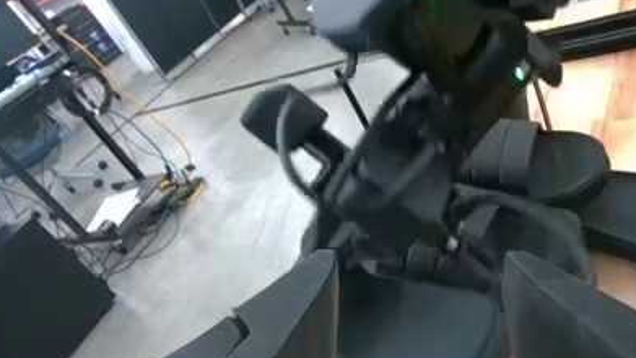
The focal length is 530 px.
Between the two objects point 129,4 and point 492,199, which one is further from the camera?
point 129,4

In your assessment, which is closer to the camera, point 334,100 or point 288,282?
point 288,282

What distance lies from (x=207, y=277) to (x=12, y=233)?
820mm

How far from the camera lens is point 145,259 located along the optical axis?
292.6 centimetres

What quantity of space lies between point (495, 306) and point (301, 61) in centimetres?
418.0

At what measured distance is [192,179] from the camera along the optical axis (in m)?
3.329

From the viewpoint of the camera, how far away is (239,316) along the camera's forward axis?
77 millimetres

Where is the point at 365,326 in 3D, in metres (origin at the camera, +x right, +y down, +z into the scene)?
(0.038, 0.116, 0.415)

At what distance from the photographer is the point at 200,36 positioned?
5.631 m

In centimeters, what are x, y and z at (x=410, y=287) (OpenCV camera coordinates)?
(7.5, 8.7, 41.8)

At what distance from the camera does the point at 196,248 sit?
2.753m

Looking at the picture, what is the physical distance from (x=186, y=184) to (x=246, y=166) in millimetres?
376

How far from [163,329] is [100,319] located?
0.468 m

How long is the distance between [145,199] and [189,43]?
2.782 meters

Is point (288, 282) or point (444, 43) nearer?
point (288, 282)

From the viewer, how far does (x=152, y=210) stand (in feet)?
10.508

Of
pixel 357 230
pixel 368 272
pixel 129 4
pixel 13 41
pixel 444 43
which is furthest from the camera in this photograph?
pixel 129 4

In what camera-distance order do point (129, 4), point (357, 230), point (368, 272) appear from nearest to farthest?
point (357, 230), point (368, 272), point (129, 4)

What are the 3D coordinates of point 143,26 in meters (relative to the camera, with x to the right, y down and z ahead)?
(-1.636, -1.447, 5.197)

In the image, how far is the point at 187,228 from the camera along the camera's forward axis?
2.970m

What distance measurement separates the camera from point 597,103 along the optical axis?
612 millimetres

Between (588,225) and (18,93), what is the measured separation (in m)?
2.993

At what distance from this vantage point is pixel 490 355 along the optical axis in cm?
34.8
